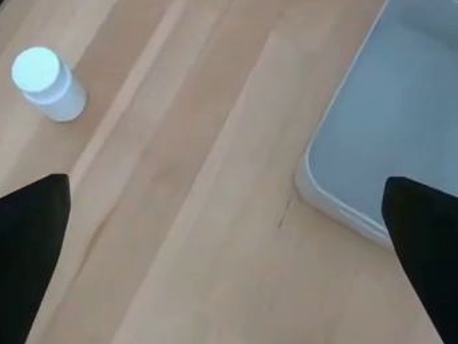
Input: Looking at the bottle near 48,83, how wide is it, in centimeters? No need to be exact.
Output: 4 centimeters.
